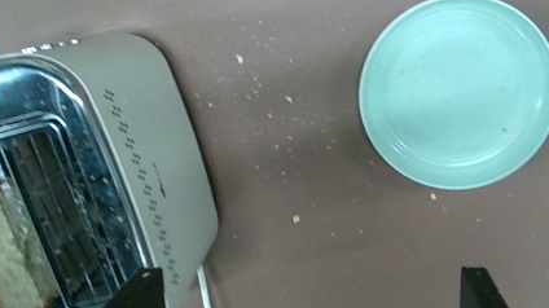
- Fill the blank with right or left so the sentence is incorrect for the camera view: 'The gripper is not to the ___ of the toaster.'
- right
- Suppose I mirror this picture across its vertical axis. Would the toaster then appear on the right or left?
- right
